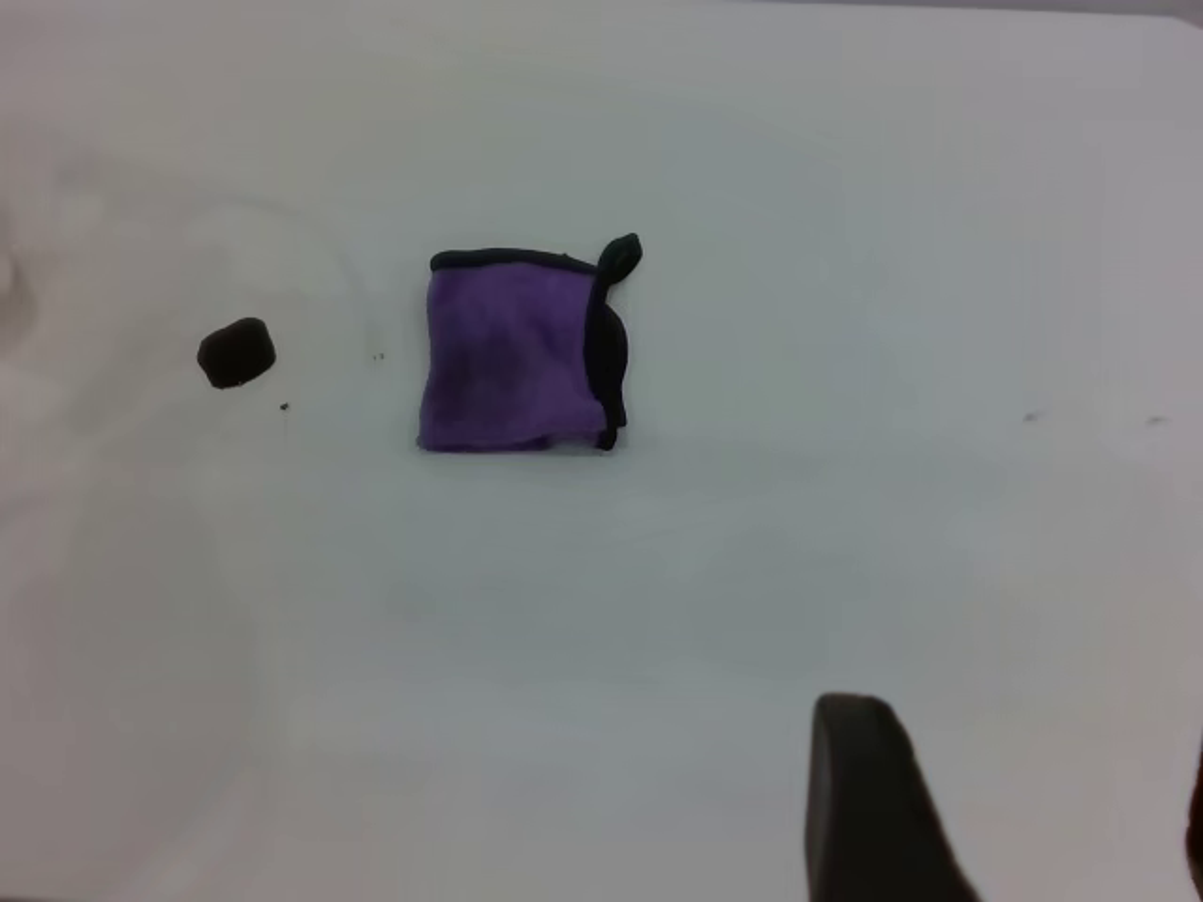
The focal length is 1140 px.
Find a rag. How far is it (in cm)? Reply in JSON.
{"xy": [512, 356], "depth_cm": 58.5}
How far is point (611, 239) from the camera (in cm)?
64.1
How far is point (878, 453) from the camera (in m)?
0.562
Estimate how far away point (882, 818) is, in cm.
9.7
